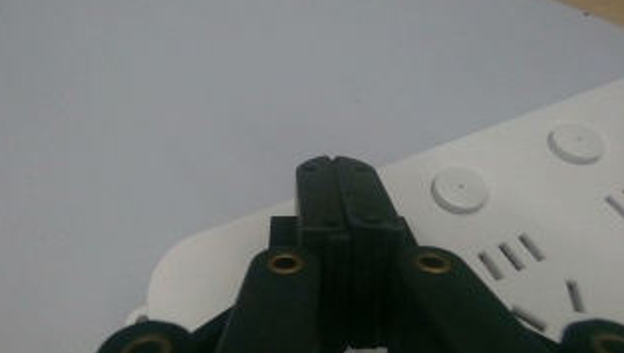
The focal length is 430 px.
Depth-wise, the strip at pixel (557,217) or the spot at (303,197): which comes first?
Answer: The spot at (303,197) is nearer the lens.
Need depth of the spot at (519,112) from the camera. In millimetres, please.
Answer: It's roughly 191 mm from the lens.
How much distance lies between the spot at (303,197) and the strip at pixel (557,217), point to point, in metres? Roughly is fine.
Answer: Around 0.08 m, point to point.
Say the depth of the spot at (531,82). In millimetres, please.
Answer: The camera is 201 mm from the spot at (531,82).
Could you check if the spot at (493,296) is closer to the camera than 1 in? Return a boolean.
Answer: false
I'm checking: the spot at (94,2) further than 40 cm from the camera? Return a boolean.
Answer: false
